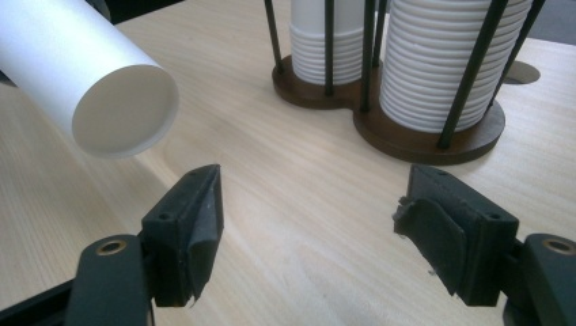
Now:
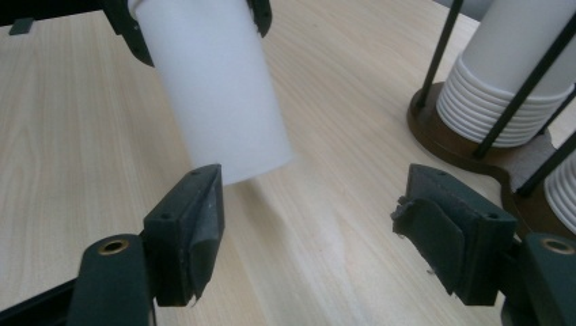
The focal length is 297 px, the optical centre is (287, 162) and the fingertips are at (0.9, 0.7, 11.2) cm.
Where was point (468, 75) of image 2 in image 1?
[296, 32]
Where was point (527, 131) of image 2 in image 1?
[356, 64]
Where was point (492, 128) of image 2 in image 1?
[325, 68]
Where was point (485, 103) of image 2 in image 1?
[314, 50]
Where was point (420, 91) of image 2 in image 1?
[276, 60]
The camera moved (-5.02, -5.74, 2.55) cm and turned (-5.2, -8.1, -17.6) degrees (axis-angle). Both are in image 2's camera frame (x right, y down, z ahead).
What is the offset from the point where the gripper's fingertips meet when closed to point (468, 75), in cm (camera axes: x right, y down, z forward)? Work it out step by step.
Match in image 1: (296, 32)
Lens distortion: small
Without the rotation = (296, 32) rotated by (5.2, 8.1, 17.6) degrees = (386, 11)
Disparity in x = 386 - 468 = -82 px
Pixels from centre = 386 - 287 = 99 px
Depth = (focal length * move right - pixels from centre * move ahead) / disparity = (297 * (-5.02) - 99 * 2.55) / (-82) = (-1490.94 - 252.45) / (-82) = -1743.39 / (-82) = 21.3 cm
Right of the camera = (x - centre x) * depth / focal length = (468 - 287) * 21.3 / 297 = 13.0 cm
Down from the camera = (y - centre y) * depth / focal length = (75 - 162) * 21.3 / 297 = -6.2 cm
From the fingertips = (right, down, depth) - fingertips = (13.0, -6.2, 21.3) - (0.9, 0.7, 11.2) = (12.1, -6.9, 10.1) cm
Would the fingertips close on that exact spot? no
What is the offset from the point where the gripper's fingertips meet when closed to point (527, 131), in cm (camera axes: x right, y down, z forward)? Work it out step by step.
Match in image 1: (356, 64)
Lens distortion: small
Without the rotation = (356, 64) rotated by (5.2, 8.1, 17.6) degrees = (438, 62)
Disparity in x = 438 - 527 = -89 px
Pixels from centre = 438 - 287 = 151 px
Depth = (focal length * move right - pixels from centre * move ahead) / disparity = (297 * (-5.02) - 151 * 2.55) / (-89) = (-1490.94 - 385.05) / (-89) = -1875.99 / (-89) = 21.1 cm
Right of the camera ~ 17.3 cm
Down from the camera ~ -2.3 cm
From the fingertips = (right, down, depth) - fingertips = (17.3, -2.3, 21.1) - (0.9, 0.7, 11.2) = (16.4, -3.0, 9.9) cm
Would the fingertips close on that exact spot? no
